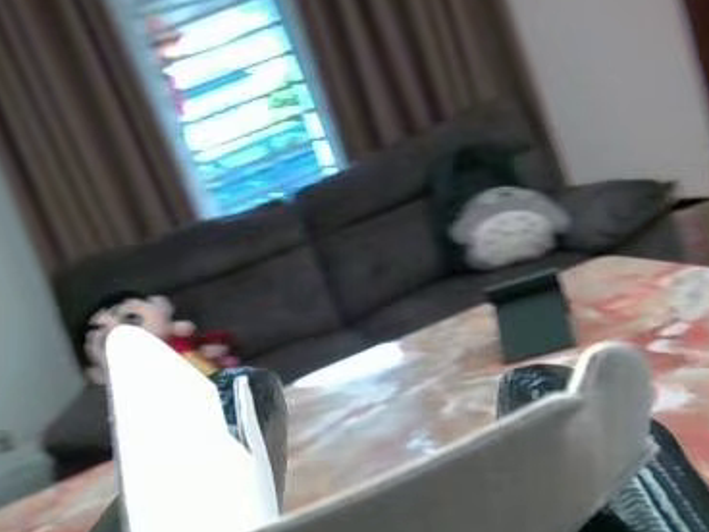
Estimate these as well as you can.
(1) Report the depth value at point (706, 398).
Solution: 20.3 inches
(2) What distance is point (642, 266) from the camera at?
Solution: 33.8 inches
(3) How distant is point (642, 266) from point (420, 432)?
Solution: 14.6 inches
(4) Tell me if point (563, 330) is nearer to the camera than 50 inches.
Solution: yes
